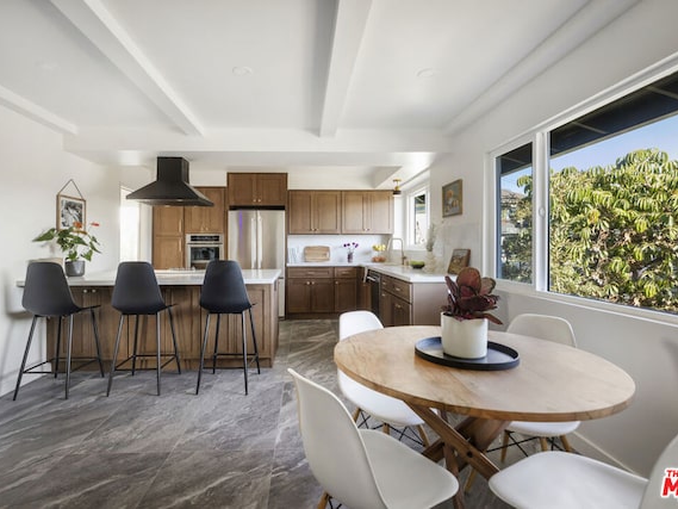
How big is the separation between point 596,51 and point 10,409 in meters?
4.54

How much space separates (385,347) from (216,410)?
1646 millimetres

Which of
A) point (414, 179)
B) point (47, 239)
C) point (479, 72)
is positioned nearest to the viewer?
point (479, 72)

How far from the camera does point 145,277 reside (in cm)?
271

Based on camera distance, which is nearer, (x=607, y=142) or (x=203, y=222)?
(x=607, y=142)

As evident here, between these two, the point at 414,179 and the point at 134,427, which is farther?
the point at 414,179

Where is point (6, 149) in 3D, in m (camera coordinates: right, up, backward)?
(-2.78, 0.88, -2.77)

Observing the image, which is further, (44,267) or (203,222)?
(203,222)

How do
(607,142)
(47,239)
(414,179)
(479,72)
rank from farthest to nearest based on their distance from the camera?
(414,179), (47,239), (479,72), (607,142)

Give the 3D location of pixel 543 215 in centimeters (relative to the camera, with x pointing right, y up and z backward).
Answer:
(148, 28, -241)

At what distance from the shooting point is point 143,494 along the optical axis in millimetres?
1598

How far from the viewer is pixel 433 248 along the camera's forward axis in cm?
423

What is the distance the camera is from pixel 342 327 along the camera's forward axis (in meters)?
1.94

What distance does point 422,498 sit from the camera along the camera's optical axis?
3.19 feet

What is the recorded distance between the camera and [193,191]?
376cm

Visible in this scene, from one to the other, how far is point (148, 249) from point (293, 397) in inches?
168

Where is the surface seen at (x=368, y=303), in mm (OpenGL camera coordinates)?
(505, -829, -5651)

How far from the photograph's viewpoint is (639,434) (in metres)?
1.63

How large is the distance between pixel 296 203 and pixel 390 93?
3414 millimetres

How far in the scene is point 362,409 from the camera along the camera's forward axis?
156 cm

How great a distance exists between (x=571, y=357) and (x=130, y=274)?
2963 millimetres

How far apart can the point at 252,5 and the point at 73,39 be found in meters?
1.19

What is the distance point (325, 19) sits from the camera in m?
1.84
